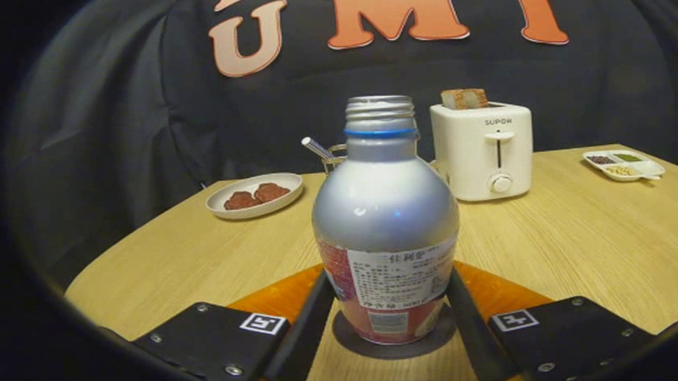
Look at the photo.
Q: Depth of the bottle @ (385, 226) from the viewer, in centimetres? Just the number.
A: 9.3
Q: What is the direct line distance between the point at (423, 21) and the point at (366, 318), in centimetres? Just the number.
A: 79.1
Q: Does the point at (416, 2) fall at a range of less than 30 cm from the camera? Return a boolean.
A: False
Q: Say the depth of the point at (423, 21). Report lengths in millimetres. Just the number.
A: 569
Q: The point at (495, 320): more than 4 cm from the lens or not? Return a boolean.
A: True
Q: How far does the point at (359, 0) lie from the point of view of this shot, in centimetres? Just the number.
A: 59.2
